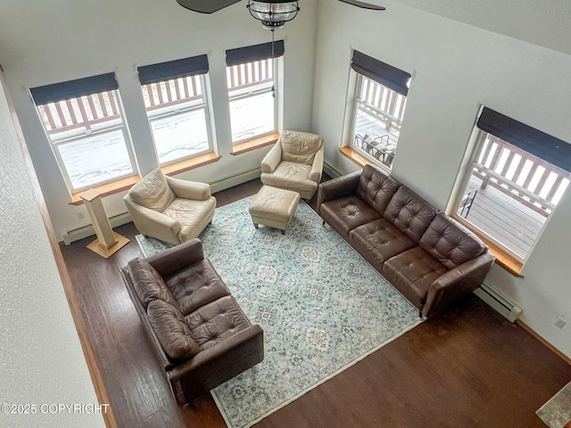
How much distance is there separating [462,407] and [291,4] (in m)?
3.74

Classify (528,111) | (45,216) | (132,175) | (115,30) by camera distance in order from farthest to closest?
(132,175), (115,30), (528,111), (45,216)

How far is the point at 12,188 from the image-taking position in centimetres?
124

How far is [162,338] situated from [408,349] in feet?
8.18

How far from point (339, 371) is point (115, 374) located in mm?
2211

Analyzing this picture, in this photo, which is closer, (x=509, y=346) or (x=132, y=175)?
(x=509, y=346)

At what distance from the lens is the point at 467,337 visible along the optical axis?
4449 millimetres

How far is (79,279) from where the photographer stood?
4.99 metres

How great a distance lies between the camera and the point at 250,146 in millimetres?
6316

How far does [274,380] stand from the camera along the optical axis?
4031 millimetres

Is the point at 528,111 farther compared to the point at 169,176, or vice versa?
the point at 169,176

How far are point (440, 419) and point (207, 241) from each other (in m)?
3.36

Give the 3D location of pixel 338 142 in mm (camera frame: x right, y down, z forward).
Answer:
(810, -1096, 6332)

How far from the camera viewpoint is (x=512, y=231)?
4.73m

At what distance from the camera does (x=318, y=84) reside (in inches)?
247

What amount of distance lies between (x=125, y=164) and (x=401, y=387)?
4.33m

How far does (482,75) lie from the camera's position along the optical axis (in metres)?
3.99

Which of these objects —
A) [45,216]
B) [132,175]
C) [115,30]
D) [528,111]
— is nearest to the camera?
[45,216]

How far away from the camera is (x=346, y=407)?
3857 millimetres

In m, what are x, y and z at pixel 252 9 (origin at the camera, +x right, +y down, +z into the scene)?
(-0.21, -1.26, 2.55)

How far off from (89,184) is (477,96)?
15.5 feet

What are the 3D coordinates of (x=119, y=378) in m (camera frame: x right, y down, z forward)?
(-1.62, 1.61, 4.05)
